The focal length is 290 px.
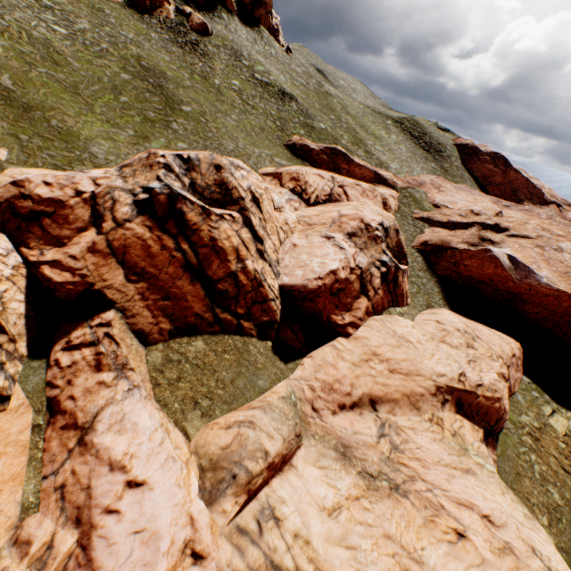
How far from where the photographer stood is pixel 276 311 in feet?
64.5

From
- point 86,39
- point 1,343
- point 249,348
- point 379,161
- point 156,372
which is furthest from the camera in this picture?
point 379,161

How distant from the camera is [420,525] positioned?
42.0 feet

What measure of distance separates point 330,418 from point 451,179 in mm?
59154

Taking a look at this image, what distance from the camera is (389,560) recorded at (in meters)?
11.8

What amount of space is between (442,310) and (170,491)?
27.1 metres

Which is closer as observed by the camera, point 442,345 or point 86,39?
point 442,345

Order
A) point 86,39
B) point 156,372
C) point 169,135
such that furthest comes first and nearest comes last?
point 86,39, point 169,135, point 156,372

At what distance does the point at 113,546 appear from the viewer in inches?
394

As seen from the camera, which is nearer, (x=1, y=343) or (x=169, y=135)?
(x=1, y=343)

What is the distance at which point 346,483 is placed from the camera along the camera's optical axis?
14.3 meters

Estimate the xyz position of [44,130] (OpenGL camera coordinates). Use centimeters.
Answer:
(-1852, 1188, -2191)

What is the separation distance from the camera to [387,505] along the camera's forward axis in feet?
44.4

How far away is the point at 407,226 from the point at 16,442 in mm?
41566

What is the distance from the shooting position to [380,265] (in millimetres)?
23562

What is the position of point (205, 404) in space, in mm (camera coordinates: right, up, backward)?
(-4324, -6450, -15461)

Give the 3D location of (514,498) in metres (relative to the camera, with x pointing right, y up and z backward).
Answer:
(11.93, -11.09, -14.88)

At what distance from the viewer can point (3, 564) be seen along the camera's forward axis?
31.3ft

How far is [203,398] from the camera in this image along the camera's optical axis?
51.2 feet

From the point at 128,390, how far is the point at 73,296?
5464 mm

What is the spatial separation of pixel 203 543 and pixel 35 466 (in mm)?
7616

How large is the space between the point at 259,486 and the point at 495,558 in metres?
9.85

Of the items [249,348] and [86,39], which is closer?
[249,348]
